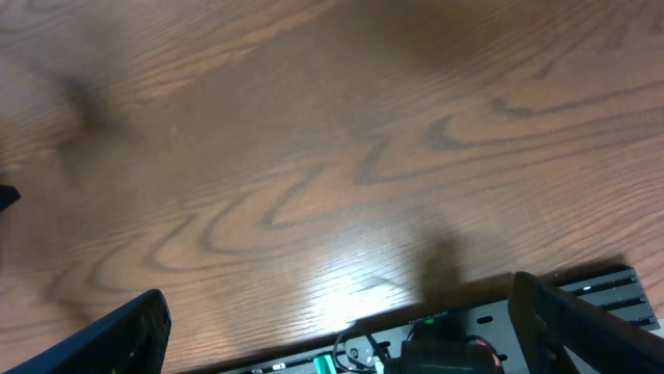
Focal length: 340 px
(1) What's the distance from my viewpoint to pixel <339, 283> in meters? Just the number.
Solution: 0.415
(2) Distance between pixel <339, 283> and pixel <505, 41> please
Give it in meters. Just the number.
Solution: 0.339
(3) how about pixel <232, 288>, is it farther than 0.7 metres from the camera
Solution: No.
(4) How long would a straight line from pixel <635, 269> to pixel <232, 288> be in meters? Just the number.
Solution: 0.458
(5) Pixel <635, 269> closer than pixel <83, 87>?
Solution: Yes.
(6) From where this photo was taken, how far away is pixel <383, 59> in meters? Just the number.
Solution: 0.406
